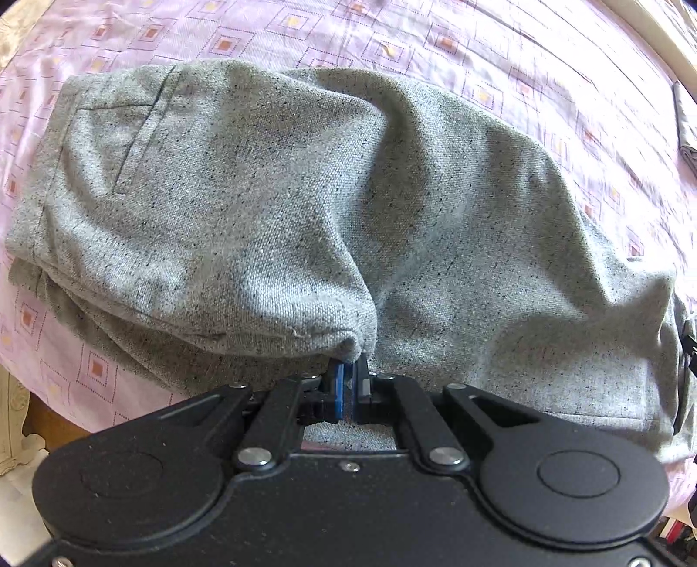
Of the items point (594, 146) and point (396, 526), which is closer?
point (396, 526)

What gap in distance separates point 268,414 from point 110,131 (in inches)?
7.42

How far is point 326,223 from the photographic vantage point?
141 mm

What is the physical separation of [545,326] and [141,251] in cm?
22.5

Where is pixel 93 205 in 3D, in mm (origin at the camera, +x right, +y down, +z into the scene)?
(-142, -45, 133)

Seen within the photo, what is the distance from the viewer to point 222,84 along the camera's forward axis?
0.14 meters

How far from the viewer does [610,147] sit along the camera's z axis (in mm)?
248

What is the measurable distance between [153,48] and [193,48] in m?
0.04

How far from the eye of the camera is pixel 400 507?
0.155 ft

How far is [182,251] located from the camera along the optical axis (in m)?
0.14

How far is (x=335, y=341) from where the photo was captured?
0.418 feet

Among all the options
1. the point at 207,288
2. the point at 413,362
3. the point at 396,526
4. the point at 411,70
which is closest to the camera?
the point at 396,526

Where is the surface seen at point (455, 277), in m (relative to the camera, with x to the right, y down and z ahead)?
(0.055, -0.005, 0.168)

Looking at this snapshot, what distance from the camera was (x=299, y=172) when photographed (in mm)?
143

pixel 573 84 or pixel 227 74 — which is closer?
pixel 227 74

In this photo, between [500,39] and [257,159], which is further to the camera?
[500,39]

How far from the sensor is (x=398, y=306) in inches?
6.51

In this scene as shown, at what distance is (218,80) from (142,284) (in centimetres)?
11.8

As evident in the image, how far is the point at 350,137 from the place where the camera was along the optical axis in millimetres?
148

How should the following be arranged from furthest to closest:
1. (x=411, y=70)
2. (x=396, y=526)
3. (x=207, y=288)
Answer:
1. (x=411, y=70)
2. (x=207, y=288)
3. (x=396, y=526)

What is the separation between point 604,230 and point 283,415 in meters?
0.32

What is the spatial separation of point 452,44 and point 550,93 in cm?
11.2

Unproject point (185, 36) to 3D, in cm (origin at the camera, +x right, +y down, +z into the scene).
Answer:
(-14.7, -22.1, 19.4)
